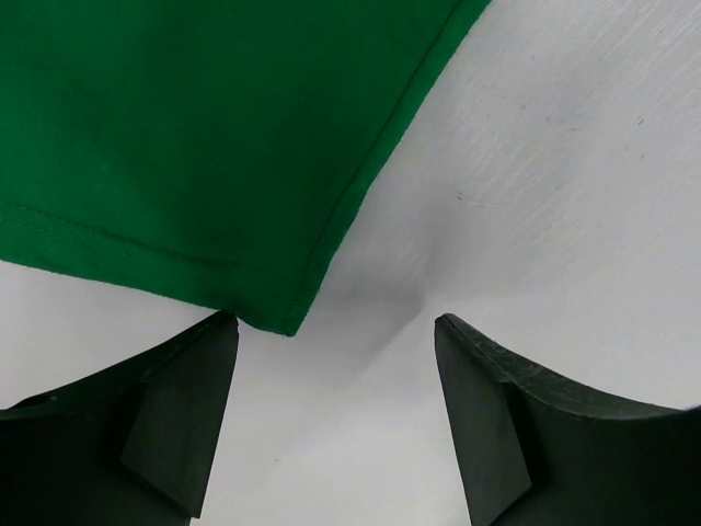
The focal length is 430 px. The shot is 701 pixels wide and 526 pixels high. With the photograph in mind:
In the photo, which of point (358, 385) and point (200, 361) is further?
point (358, 385)

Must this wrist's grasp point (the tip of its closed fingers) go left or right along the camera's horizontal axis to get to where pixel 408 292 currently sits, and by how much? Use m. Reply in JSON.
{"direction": "right", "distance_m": 0.025}

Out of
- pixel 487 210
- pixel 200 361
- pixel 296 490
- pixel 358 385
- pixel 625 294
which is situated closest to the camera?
pixel 200 361

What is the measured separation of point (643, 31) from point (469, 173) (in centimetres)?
5.3

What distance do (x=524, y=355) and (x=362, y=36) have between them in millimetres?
141

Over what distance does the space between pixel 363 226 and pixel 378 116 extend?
35mm

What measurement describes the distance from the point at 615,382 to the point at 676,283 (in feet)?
0.202

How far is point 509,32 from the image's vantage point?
10.3cm

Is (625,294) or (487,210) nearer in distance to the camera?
(487,210)

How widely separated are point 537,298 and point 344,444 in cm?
12.0

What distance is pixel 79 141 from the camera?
111 mm

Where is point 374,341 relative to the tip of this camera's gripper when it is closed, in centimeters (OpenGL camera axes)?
(1.4, -1.2, -2.0)

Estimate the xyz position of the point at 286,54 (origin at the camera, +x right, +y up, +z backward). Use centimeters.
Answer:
(-1.6, 5.2, -10.2)

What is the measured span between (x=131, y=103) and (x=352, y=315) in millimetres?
96

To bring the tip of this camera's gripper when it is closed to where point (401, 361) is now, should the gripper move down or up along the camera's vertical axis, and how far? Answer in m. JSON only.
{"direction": "down", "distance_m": 0.022}

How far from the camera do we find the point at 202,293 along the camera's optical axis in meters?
0.146

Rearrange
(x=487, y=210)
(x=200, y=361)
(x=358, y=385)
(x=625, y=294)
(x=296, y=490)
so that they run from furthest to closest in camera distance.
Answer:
(x=296, y=490), (x=358, y=385), (x=625, y=294), (x=487, y=210), (x=200, y=361)

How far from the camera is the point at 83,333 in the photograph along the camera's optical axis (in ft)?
0.514

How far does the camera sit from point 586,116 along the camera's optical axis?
0.118m

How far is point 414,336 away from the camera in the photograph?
0.170 m

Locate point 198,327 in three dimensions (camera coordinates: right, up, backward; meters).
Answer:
(-0.045, -0.017, -0.124)

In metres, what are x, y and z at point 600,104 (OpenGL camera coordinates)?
(0.068, 0.045, -0.116)

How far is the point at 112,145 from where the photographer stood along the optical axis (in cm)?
11.2

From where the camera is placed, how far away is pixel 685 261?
15.3 centimetres

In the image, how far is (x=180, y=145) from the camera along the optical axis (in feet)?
0.374

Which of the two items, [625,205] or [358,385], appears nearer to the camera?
[625,205]

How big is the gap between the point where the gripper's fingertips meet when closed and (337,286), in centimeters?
1.0
